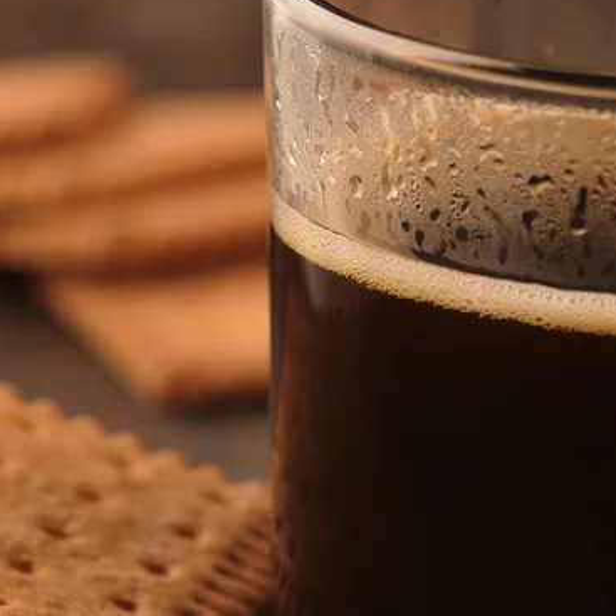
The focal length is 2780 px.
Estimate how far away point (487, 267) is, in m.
0.241
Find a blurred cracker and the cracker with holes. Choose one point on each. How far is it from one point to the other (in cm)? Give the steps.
Blurred cracker: at (111, 230), depth: about 39.3 cm
Cracker with holes: at (175, 333), depth: about 37.2 cm
Gap in the image plane: about 1.7 cm
Depth gap = 39.3 - 37.2 = 2.1 cm
Total distance = sqrt(gap in the image plane^2 + depth gap^2) = sqrt(1.7^2 + 2.1^2) = 2.7 cm
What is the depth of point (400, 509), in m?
0.247
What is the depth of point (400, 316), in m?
0.244
